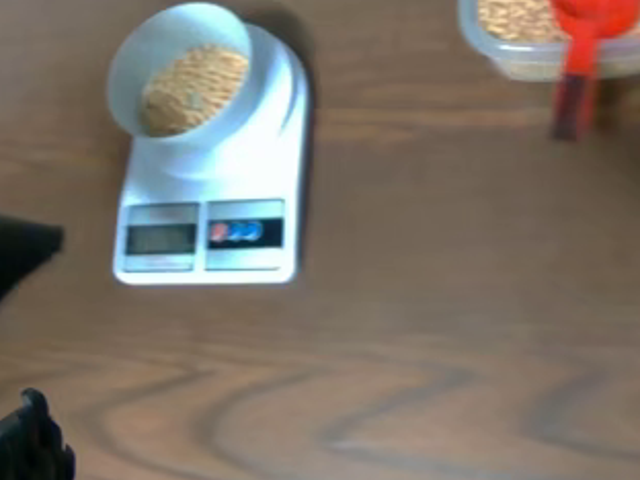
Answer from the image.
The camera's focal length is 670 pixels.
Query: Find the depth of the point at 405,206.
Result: about 50.3 centimetres
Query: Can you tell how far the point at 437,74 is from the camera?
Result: about 52.7 centimetres
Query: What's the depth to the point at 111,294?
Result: about 56.3 centimetres
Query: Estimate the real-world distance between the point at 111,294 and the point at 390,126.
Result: about 26.6 centimetres
